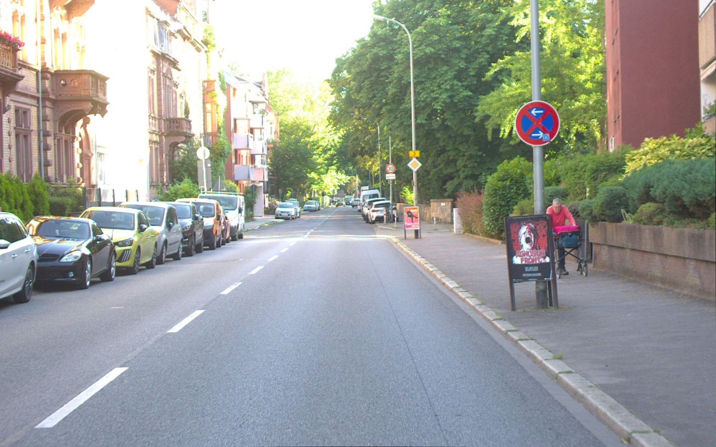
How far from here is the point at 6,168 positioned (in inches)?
1278

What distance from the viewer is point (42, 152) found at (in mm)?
41721

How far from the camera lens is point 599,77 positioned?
196 feet

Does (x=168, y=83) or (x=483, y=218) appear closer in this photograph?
(x=483, y=218)

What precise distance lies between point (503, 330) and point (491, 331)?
185 mm

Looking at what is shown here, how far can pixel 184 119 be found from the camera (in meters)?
71.1

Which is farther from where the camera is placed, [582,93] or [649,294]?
[582,93]

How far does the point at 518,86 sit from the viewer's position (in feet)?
213

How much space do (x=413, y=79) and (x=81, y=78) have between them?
31.3 m

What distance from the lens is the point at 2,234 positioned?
18.9 meters

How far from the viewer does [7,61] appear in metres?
35.4

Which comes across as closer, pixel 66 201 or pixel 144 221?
pixel 144 221

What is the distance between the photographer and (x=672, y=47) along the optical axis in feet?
129

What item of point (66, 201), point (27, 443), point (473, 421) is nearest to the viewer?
point (27, 443)

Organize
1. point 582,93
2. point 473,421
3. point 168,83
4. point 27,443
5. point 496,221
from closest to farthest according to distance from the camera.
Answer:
1. point 27,443
2. point 473,421
3. point 496,221
4. point 582,93
5. point 168,83

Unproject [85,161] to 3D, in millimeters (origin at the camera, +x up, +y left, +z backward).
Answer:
(2083, 9876, -46782)

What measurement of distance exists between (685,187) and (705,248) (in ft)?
4.85

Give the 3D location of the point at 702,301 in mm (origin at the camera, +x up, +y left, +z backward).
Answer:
(-1088, -4625, -17043)

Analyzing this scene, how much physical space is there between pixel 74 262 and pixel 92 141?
28.5 metres

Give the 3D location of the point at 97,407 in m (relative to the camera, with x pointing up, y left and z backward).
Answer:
(-1.39, 1.92, -9.51)

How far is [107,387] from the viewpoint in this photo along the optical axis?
10364mm

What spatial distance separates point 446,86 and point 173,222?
39.3m

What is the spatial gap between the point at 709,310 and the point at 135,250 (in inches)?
593
